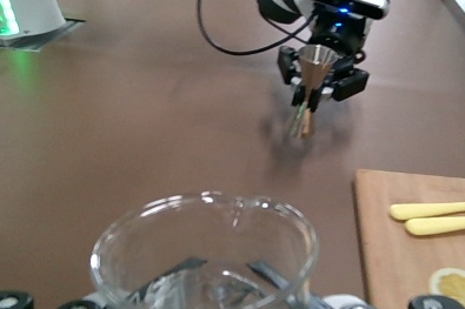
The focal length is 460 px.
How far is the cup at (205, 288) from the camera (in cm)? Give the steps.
True span ≈ 5.2 cm
Opposite edges: (97, 288), (307, 288)
Apparent span = 307 - 97 = 210 px
Depth = focal length × true span / apparent span = 460 × 5.2 / 210 = 11.4 cm
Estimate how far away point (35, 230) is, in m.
0.479
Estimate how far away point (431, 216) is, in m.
0.496
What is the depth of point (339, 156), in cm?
62.2
